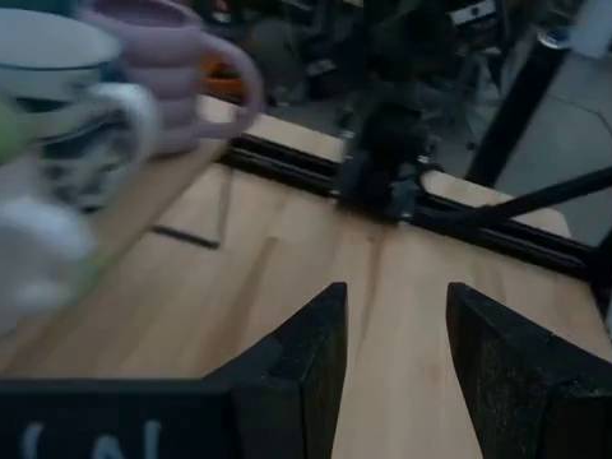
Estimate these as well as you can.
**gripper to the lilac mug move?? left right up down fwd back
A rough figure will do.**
You'd move 162mm to the left, 71mm up and 216mm forward.

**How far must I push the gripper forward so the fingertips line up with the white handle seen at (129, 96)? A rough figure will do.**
The white handle seen at (129, 96): 149mm.

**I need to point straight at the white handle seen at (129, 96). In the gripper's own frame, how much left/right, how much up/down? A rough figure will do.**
In the gripper frame, pointing the fingers straight at the white handle seen at (129, 96) calls for a shift of 146mm to the left and 49mm up.

